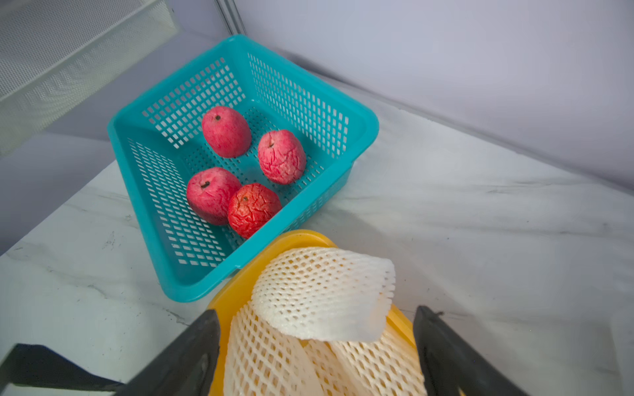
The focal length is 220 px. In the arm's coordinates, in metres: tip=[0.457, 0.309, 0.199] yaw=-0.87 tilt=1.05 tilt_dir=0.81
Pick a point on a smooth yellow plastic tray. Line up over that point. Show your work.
Smooth yellow plastic tray: at (233, 298)
Spot straight below the gripper: (332, 330)
Error right in the image: about -0.109 m
Error up in the image: about 0.030 m
Image right, in the arm's axes = (cos(yaw), sin(yaw)) = (cos(-0.87), sin(-0.87)) = (0.645, -0.764)
Image up, in the arm's axes = (-sin(yaw), cos(yaw)) = (0.764, 0.645)
Move = error right * image right + error up * image up = -0.109 * (0.645, -0.764) + 0.030 * (0.764, 0.645) = (-0.047, 0.103) m
New position = tip + move = (0.457, 0.309) + (-0.047, 0.103) = (0.410, 0.412) m
Length of the move = sqrt((-0.047)^2 + 0.103^2) = 0.113 m
Lined up to begin with (within 0.02 m)? 0.113 >= 0.02, so no
